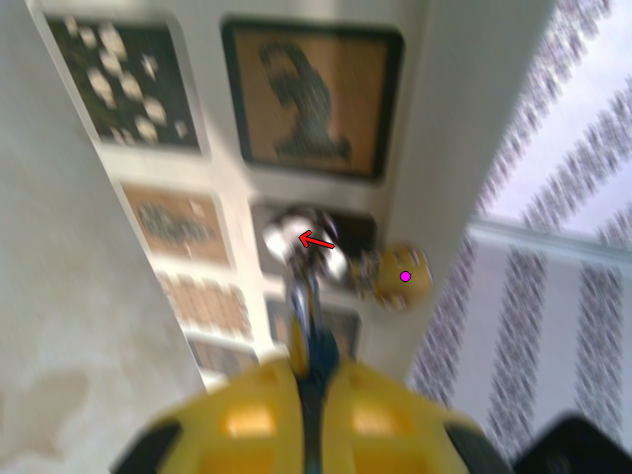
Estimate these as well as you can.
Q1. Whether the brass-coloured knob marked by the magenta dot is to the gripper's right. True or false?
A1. True.

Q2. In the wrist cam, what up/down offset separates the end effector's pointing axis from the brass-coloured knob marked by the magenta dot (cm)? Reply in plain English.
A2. That's 2.4 centimetres up, gripper frame.

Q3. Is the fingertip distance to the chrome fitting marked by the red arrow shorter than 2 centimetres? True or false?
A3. False.

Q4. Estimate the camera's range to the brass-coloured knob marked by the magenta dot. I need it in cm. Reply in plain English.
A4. Estimated at 9.2 centimetres.

